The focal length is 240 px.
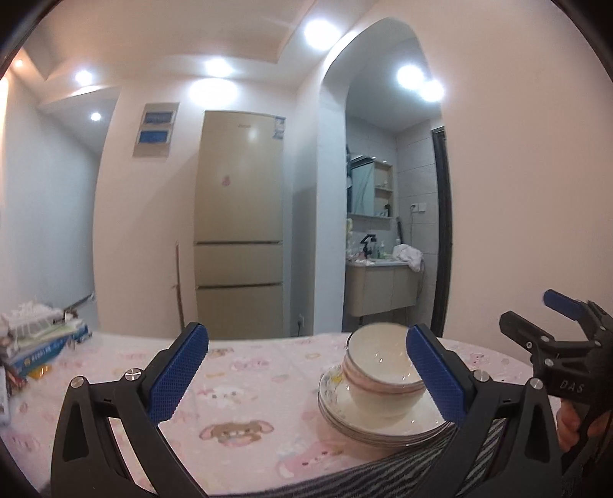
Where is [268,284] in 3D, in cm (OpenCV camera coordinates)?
(-21.4, 17.1, 136.6)

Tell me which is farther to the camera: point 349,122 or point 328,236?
point 349,122

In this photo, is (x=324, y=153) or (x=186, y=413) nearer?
(x=186, y=413)

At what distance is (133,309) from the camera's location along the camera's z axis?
1416 millimetres

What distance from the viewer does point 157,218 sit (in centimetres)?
148.1

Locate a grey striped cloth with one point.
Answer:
[422, 460]

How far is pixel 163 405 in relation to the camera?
0.197ft

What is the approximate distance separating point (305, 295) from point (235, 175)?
0.97m

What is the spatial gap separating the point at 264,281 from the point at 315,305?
17.20 inches

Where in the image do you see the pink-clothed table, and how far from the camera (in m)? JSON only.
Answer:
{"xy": [249, 383], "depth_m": 0.384}

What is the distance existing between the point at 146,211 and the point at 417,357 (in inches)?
73.31

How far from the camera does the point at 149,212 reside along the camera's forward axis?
1451mm

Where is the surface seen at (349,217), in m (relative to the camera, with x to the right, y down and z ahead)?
(0.421, -0.364, 2.167)

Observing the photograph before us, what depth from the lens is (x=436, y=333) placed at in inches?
77.42

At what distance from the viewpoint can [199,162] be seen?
1.16 m

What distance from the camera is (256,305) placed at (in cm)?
133.7

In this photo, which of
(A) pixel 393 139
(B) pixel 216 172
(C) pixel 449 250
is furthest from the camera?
(A) pixel 393 139

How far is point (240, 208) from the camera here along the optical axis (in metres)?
1.27

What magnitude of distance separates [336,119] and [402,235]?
1.41 metres
